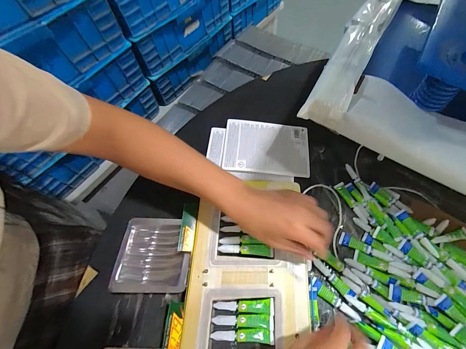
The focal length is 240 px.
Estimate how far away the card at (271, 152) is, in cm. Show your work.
Edges: (224, 145), (308, 153)
Real size ≈ 16.9 cm
Apparent size = sqrt((308 - 224)^2 + (153 - 145)^2) = 84 px
Distance from the camera = focal length * real size / apparent size = 240 * 16.9 / 84 = 48.3 cm
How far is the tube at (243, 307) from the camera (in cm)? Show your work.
Edges: (212, 306), (274, 306)
Real size ≈ 8.4 cm
Apparent size = 274 - 212 = 62 px
Distance from the camera = focal length * real size / apparent size = 240 * 8.4 / 62 = 32.5 cm
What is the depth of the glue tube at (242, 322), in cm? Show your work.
Edges: (211, 319), (273, 322)
Real size ≈ 8.3 cm
Apparent size = sqrt((273 - 211)^2 + (322 - 319)^2) = 62 px
Distance from the camera = focal length * real size / apparent size = 240 * 8.3 / 62 = 32.1 cm
